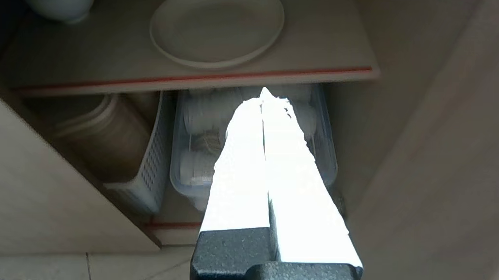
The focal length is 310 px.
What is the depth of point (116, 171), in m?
0.645
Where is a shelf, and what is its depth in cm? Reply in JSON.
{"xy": [195, 77], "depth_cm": 42.9}
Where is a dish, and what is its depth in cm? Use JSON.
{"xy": [217, 22], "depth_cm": 49.4}
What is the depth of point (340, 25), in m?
0.469
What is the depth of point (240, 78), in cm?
42.5
